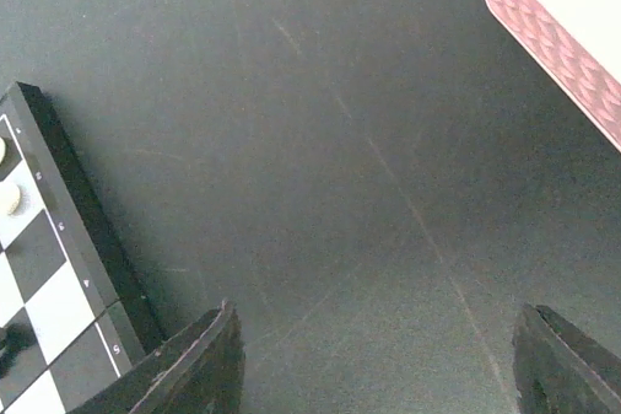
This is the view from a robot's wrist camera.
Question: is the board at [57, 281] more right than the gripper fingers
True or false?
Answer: False

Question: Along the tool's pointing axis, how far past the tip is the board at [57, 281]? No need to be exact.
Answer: Something like 9 centimetres.

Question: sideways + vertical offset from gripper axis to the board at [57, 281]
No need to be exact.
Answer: Move 14 centimetres left and 7 centimetres down.

